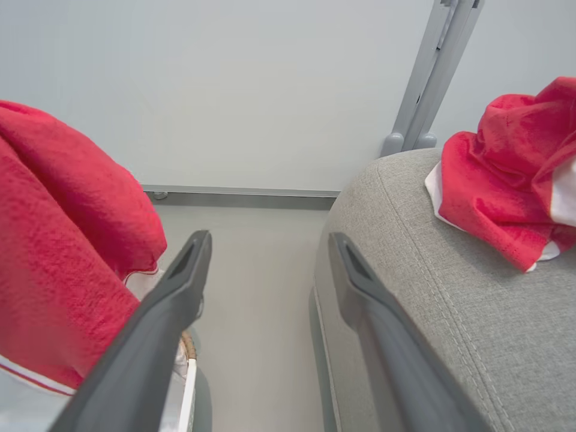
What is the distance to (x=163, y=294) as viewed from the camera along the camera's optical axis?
0.252ft

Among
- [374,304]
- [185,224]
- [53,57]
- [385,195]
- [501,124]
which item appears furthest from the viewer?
[185,224]

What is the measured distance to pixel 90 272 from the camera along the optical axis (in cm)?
17.6

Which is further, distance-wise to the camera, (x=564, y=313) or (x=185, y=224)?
(x=185, y=224)

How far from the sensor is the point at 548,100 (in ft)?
0.763

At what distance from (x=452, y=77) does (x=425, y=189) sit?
394 millimetres

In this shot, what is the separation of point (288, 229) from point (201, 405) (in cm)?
42.1

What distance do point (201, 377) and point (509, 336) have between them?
431 millimetres

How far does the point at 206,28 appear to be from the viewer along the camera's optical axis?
488 mm

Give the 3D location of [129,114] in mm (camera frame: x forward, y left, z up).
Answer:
(575, 328, 212)

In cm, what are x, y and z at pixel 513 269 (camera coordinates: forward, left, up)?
(23.2, -16.8, -4.0)

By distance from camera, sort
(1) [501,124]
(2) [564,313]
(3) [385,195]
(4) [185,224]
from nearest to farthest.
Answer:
1. (2) [564,313]
2. (1) [501,124]
3. (3) [385,195]
4. (4) [185,224]

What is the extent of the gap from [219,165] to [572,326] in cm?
61.7

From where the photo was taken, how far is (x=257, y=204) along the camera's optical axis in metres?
0.802

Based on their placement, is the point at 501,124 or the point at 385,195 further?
the point at 385,195

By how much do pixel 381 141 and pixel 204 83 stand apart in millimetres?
393

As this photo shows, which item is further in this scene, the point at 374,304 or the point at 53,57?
the point at 53,57

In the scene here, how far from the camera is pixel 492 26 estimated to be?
0.523 metres

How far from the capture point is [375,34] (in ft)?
1.706

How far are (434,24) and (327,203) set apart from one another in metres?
0.454

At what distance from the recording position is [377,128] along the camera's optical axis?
63.9 centimetres

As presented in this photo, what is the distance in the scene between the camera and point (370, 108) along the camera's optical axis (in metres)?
0.611

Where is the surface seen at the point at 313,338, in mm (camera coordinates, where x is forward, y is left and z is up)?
(538, -45, -223)
